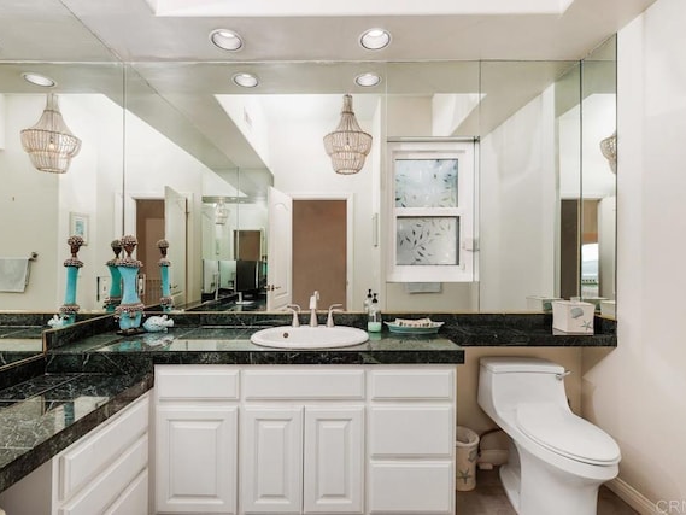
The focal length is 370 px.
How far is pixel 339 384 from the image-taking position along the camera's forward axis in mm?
1669

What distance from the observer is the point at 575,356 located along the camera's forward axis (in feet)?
7.92

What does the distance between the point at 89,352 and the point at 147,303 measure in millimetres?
653

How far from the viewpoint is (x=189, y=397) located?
165 cm

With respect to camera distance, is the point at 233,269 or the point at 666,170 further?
the point at 233,269

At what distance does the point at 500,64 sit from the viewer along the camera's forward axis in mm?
2277

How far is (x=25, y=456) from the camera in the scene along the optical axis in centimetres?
95

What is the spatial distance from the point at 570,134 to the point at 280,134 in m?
1.81

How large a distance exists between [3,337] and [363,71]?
2.22 metres

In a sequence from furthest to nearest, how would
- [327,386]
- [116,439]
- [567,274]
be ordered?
1. [567,274]
2. [327,386]
3. [116,439]

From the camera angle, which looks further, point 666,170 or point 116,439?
point 666,170

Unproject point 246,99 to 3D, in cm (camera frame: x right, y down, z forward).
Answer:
(-61, -99, 230)

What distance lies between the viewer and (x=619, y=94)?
6.65 ft

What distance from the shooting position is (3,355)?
1.41m

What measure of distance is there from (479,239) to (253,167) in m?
1.52

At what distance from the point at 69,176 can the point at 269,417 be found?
4.83 ft

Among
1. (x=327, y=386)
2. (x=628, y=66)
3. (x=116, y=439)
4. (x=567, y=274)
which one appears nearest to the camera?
(x=116, y=439)

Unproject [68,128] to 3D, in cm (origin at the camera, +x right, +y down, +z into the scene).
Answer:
(-131, -61, 171)

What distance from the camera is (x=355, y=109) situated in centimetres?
229

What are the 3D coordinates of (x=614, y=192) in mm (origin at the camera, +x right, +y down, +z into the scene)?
(1482, -356, 2059)

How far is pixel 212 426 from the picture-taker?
5.40ft

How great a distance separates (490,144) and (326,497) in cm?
218

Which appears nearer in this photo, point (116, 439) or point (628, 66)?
point (116, 439)
